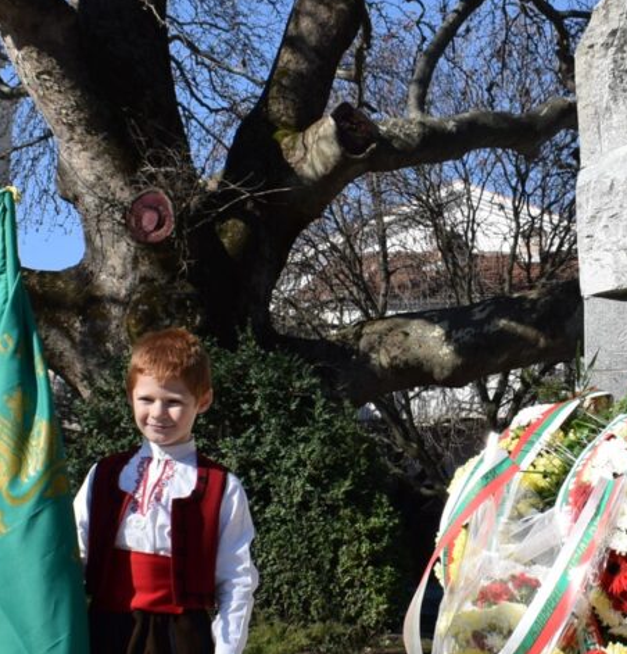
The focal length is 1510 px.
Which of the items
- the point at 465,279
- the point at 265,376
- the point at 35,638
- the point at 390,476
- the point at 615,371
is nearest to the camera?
the point at 35,638

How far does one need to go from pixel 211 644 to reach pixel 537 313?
1044 centimetres

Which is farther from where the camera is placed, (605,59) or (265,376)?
(265,376)

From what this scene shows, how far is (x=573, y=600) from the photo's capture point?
451 centimetres

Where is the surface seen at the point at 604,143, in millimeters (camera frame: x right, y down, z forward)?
(1236, -780, 6357)

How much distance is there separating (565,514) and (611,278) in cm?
150

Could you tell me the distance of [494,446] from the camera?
5274 mm

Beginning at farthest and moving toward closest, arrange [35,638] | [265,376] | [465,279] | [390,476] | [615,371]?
1. [465,279]
2. [390,476]
3. [265,376]
4. [615,371]
5. [35,638]

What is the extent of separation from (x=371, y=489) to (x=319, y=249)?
340 inches

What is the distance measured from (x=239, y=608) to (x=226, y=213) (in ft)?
33.0

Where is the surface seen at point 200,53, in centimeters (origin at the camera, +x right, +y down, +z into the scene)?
(-94, -229, 1276)

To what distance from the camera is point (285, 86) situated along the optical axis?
14385 mm

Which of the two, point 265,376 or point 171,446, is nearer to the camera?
point 171,446

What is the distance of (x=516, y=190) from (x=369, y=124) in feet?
23.2

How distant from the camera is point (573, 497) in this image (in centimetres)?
487

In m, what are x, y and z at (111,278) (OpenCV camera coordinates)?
(-1.77, -0.43, 13.46)

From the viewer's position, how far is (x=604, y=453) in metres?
4.81

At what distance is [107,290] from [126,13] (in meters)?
2.81

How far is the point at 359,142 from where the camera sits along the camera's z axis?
522 inches

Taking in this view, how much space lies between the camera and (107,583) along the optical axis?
3985mm

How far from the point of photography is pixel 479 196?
20.9 metres

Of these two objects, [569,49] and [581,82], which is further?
[569,49]

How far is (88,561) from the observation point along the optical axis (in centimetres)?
405
